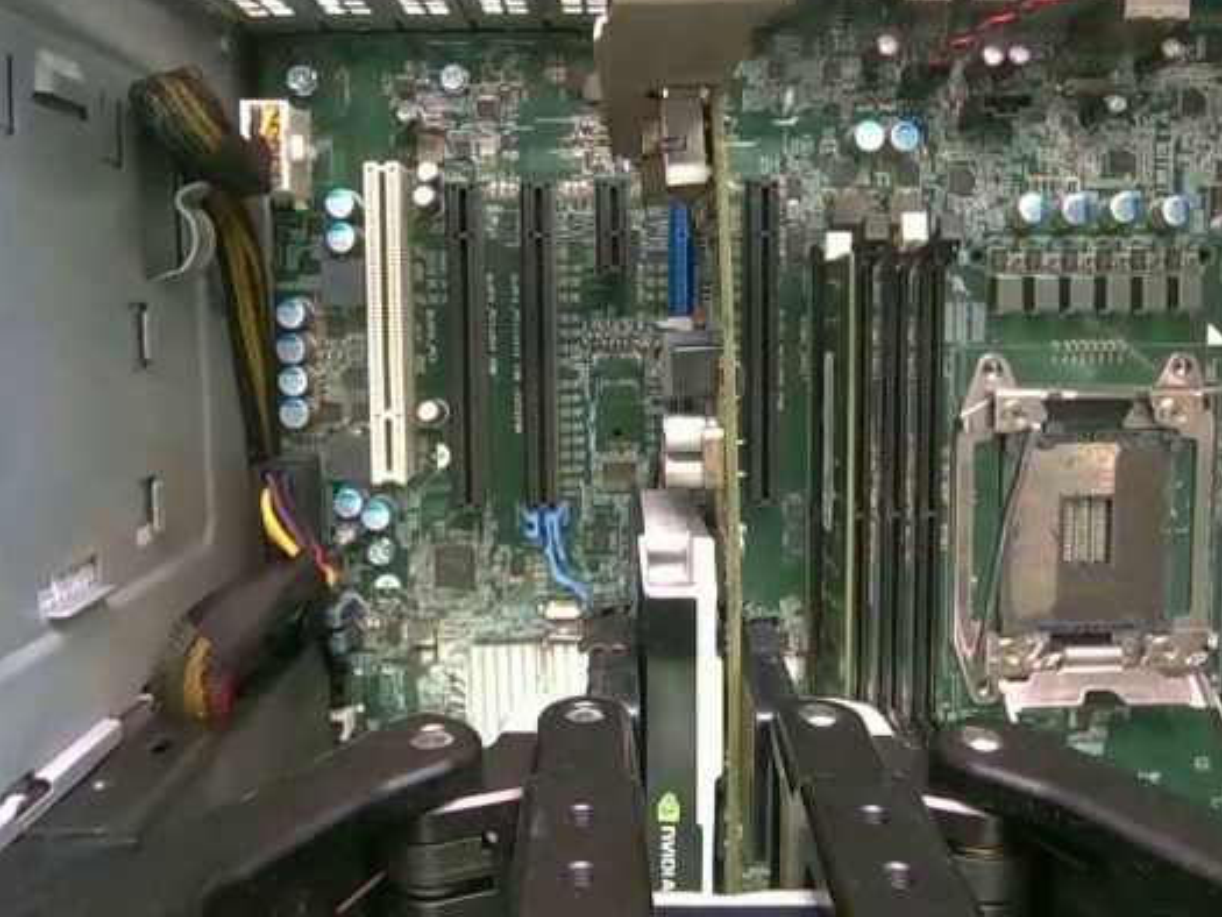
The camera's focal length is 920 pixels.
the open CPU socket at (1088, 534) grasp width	7.8 centimetres
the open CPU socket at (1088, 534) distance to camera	26.4 centimetres
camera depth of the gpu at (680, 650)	13.3 centimetres
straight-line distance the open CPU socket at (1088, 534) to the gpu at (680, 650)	18.1 centimetres
